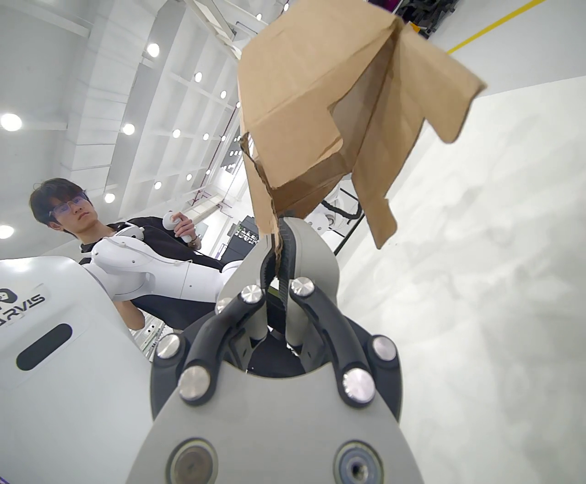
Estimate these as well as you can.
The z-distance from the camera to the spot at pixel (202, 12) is 4.1 meters.
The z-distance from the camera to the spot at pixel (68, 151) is 3.5 meters.
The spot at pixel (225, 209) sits 6.3 meters from the camera.
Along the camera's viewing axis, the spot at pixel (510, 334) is 0.2 meters out.
